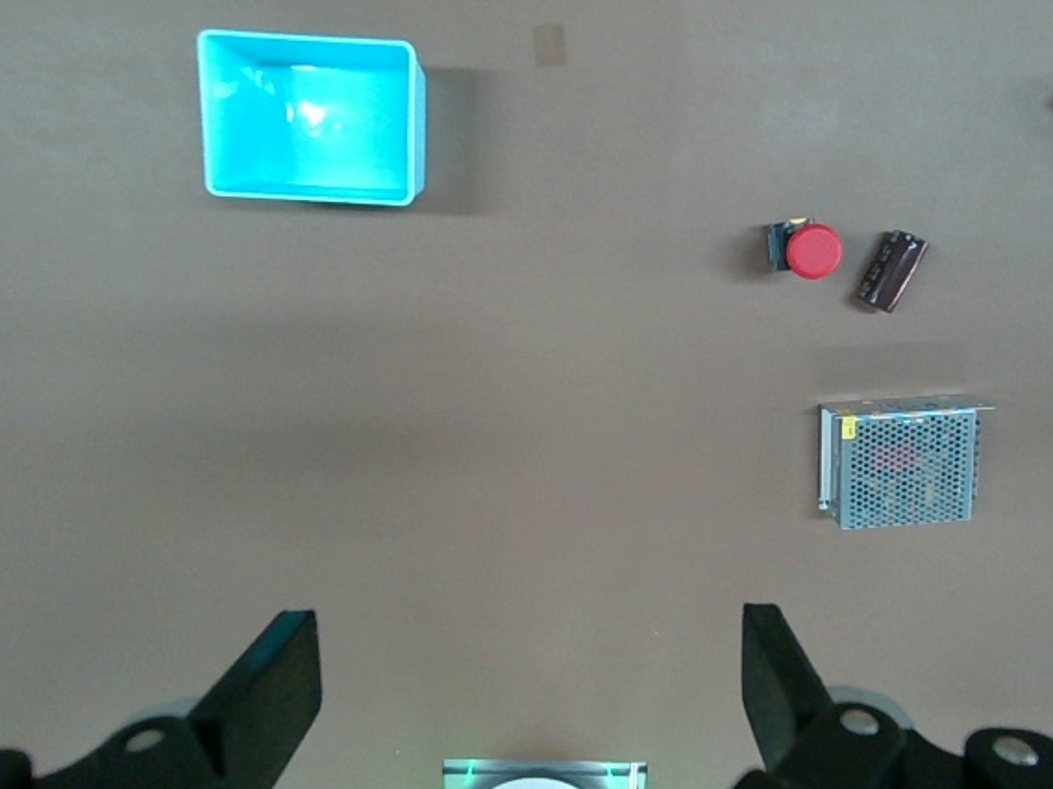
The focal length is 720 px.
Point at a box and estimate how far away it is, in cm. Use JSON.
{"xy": [311, 117], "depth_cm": 54.8}
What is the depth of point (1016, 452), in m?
0.62
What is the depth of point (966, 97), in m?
0.55
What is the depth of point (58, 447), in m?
0.60
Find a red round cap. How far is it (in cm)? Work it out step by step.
Location: (815, 247)
Edges: (787, 251), (841, 251)
Span in pixels = 841 − 787 = 54 px
Real span ≈ 3.8 cm
Depth = focal length × real span / span in pixels = 720 × 3.8 / 54 = 50.7 cm
